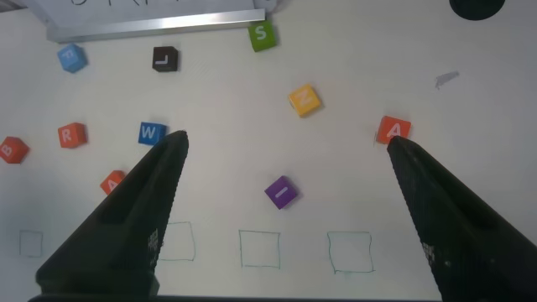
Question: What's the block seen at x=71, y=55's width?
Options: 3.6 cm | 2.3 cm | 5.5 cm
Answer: 3.6 cm

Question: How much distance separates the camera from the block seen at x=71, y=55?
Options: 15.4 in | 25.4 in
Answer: 15.4 in

